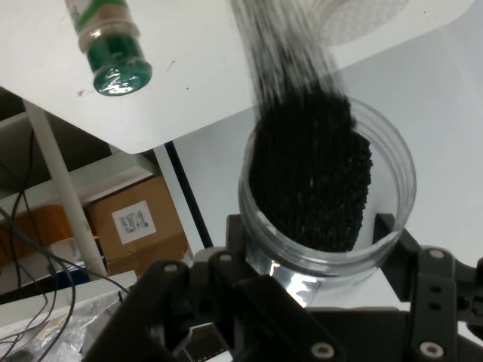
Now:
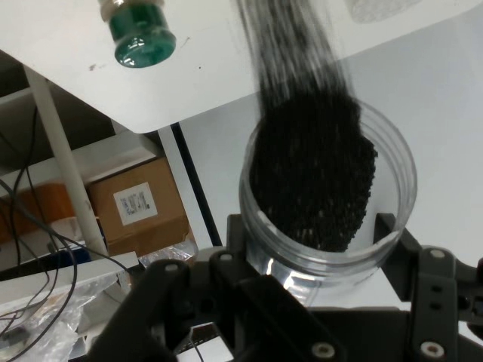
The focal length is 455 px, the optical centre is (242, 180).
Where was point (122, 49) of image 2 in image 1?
[100, 79]
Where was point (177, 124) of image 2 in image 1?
[171, 143]
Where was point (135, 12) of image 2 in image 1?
[111, 44]
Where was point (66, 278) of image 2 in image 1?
[64, 300]
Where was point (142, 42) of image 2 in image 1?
[118, 72]
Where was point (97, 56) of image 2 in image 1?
[85, 82]
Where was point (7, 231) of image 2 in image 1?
[7, 254]
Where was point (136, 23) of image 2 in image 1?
[113, 54]
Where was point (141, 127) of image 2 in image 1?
[133, 148]
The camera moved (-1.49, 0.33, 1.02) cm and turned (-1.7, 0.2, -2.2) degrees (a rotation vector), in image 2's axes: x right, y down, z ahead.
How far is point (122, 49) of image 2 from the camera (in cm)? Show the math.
Match in image 1: (100, 79)
Lens distortion: small
Without the rotation = (100, 79) rotated by (1.7, -0.2, 2.2) degrees = (101, 59)
Shift in x = 101 - 122 = -21 px
Pixels from centre = 101 - 242 = -141 px
Depth = (focal length * move right - pixels from centre * move ahead) / shift = (455 * (-1.49) - (-141) * 1.02) / (-21) = (-677.95 - (-143.82)) / (-21) = -534.13 / (-21) = 25.4 cm
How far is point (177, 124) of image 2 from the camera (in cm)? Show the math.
Match in image 1: (171, 143)
Lens distortion: small
Without the rotation = (171, 143) rotated by (1.7, -0.2, 2.2) degrees = (171, 127)
Shift in x = 171 - 177 = -6 px, too small to triangulate
Depth by eye: about 87.2 cm
